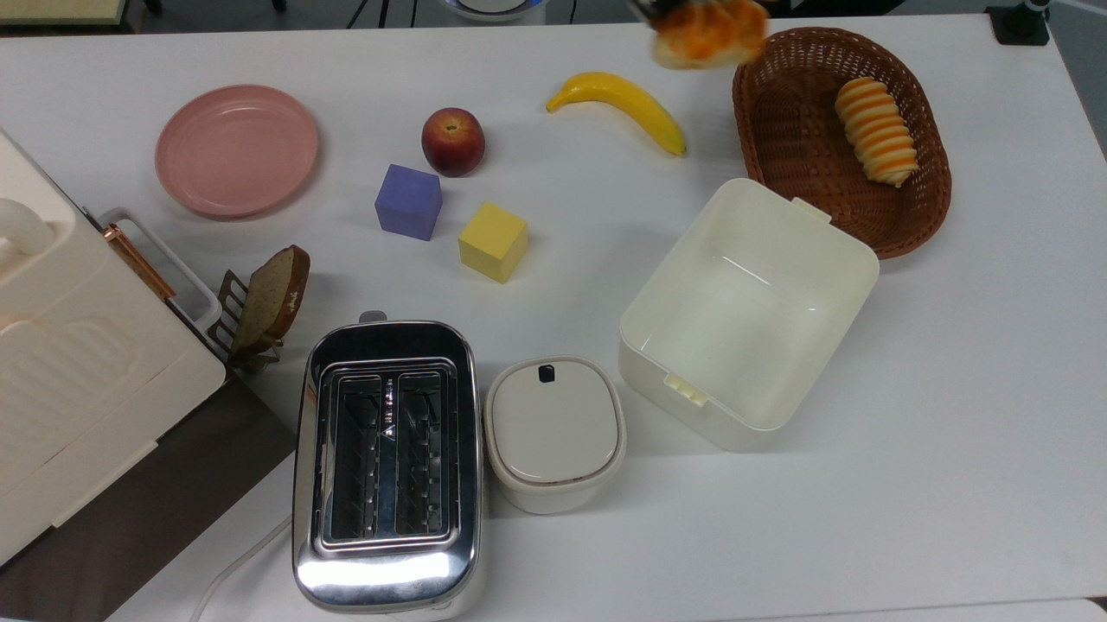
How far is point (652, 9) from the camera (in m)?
0.68
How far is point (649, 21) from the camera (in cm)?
74.2
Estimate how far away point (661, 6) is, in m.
0.71
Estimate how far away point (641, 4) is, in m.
0.66
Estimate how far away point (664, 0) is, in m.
0.70
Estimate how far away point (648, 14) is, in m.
0.69
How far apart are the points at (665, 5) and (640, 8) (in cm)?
5.9
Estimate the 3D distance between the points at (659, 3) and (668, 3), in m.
0.008
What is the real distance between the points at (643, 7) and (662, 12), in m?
0.07
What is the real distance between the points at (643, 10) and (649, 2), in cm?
1.1
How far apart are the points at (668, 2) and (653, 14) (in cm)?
1.7
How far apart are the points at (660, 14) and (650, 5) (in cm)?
6.6
